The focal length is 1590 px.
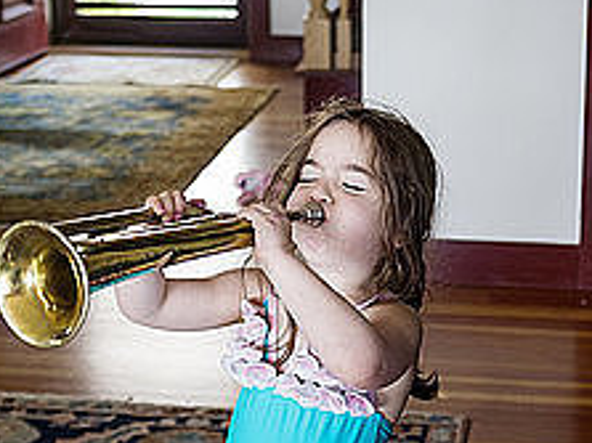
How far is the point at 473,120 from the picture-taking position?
387 centimetres

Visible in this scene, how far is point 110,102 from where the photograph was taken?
19.7ft

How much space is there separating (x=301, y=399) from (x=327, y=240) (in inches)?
6.6

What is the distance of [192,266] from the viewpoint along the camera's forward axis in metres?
4.18

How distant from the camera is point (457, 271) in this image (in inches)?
156

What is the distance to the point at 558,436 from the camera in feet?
10.1

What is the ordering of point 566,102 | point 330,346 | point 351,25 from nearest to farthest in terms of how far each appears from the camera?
point 330,346 < point 566,102 < point 351,25

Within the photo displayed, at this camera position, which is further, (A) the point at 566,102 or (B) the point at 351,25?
(B) the point at 351,25

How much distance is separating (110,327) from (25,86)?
275cm

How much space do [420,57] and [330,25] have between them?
121cm

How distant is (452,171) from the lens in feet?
12.9

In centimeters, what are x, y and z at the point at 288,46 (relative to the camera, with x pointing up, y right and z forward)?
(74, -3, 673)

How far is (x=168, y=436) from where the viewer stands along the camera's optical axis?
308 centimetres

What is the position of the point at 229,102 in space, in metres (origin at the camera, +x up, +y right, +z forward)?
(0.45, -0.25, 5.98)

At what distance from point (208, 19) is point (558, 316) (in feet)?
12.2

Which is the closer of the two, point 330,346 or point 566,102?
point 330,346

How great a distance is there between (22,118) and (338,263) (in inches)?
168

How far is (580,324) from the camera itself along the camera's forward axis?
3682 millimetres

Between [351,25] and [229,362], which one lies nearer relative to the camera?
[229,362]

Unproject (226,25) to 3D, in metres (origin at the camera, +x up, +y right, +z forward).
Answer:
(0.87, -0.31, 7.10)

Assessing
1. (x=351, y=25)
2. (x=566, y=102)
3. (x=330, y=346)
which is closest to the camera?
(x=330, y=346)

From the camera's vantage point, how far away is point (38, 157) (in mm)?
5218

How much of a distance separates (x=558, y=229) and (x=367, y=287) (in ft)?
7.66
